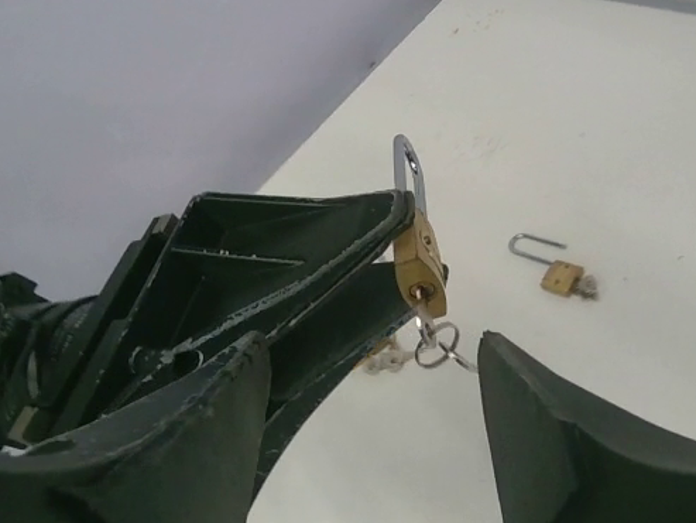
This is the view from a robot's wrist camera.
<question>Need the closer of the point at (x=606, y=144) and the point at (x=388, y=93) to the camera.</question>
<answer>the point at (x=606, y=144)</answer>
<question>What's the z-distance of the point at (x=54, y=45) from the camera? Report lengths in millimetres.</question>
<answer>around 649 mm</answer>
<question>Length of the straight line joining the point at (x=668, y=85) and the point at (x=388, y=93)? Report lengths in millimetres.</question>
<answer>around 346 mm</answer>
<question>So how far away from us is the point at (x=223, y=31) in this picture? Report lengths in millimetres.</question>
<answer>around 743 mm</answer>
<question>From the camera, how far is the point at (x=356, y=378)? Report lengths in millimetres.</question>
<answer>around 534 mm</answer>
